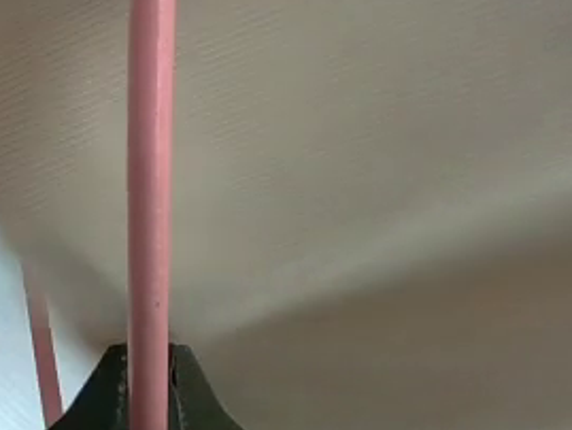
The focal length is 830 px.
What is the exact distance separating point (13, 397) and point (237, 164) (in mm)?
314

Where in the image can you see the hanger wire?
(152, 69)

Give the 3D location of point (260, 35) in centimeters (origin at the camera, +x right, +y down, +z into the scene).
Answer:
(-0.5, -3.4, 15.9)

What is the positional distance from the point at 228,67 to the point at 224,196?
2.4cm

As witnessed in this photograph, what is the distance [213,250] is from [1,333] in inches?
12.00

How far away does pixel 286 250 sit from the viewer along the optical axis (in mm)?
164

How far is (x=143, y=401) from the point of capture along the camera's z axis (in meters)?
0.11

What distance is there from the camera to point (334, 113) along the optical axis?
0.537ft

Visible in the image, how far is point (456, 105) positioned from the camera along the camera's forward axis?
168 mm

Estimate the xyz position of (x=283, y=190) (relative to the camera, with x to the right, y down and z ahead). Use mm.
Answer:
(-1, -5, 163)

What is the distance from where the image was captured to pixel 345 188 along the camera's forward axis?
16.6 centimetres

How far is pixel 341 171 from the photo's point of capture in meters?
0.17

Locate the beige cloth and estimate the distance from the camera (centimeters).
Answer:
(475, 175), 17.2 centimeters

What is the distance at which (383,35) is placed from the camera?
162 millimetres

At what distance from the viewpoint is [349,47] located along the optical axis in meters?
0.16
